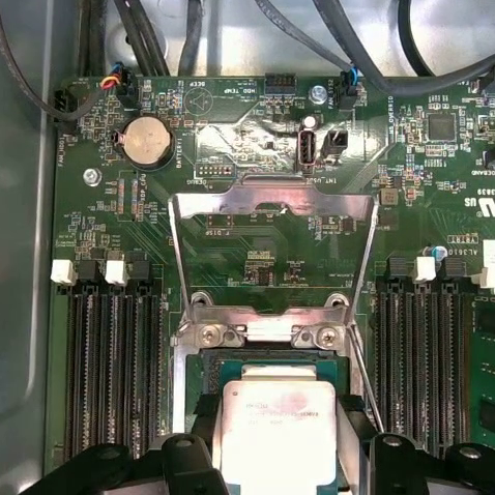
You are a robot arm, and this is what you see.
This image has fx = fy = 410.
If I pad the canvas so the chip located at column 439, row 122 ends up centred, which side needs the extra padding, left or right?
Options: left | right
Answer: right
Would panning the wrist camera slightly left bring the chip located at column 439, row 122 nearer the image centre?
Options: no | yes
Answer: no
